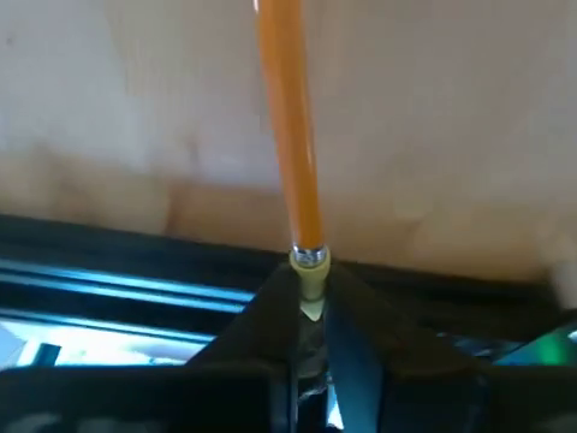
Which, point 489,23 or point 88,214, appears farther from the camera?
point 88,214

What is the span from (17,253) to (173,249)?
0.062 m

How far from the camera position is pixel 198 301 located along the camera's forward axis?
0.165m

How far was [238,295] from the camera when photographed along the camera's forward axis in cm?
15.9

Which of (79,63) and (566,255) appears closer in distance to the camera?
(79,63)

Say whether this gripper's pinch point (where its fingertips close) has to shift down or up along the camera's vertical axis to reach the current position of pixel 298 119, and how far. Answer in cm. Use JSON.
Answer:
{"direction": "up", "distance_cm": 3.8}

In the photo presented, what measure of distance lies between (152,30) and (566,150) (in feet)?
0.342

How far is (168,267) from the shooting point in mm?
158

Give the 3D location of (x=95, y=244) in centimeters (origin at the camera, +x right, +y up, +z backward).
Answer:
(-7.8, -1.1, -15.6)

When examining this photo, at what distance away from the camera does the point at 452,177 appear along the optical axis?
0.111 meters

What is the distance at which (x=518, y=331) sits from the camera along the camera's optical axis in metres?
0.148

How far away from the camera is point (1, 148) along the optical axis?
0.390 feet

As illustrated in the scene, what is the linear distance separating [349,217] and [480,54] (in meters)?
0.063

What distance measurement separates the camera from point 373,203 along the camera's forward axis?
12.4cm

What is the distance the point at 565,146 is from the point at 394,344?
74 mm

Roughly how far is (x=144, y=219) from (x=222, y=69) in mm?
77

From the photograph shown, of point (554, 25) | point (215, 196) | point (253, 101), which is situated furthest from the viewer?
point (215, 196)

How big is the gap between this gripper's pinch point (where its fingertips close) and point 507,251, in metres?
0.074

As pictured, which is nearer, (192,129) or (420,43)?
(420,43)

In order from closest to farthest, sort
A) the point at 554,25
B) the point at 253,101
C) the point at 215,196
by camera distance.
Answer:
the point at 554,25, the point at 253,101, the point at 215,196

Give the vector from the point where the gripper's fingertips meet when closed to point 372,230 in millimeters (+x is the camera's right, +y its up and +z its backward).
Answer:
(21, 14, -26)

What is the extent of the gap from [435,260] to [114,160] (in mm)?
116

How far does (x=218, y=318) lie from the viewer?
0.561ft

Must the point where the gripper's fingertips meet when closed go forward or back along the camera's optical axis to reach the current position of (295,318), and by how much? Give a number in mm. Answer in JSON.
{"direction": "back", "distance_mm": 37}

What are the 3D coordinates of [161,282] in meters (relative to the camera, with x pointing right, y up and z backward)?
(-0.052, -0.027, -0.157)

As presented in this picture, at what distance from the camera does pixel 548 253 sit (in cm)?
13.4

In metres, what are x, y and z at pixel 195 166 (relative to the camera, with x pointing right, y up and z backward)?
(-0.028, 0.015, -0.118)
